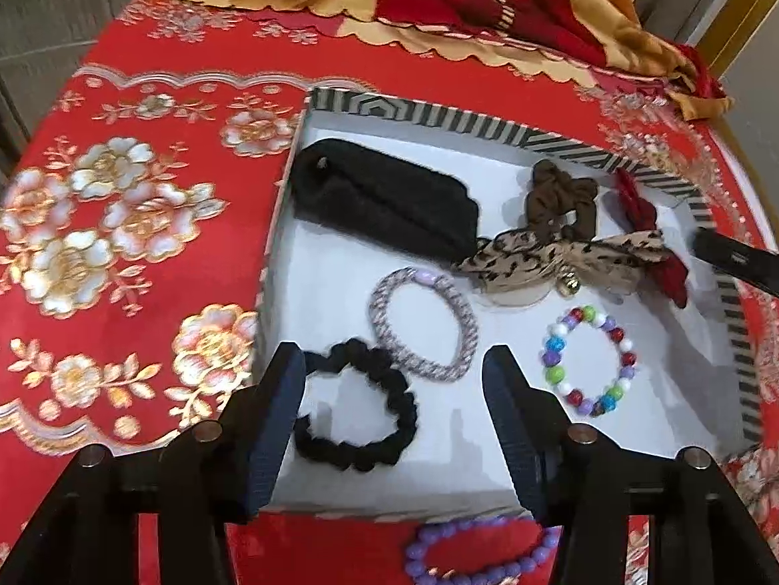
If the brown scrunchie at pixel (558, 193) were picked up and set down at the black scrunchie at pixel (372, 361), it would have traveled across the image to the left.
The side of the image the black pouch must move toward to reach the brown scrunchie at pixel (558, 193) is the right.
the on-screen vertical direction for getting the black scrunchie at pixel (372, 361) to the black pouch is up
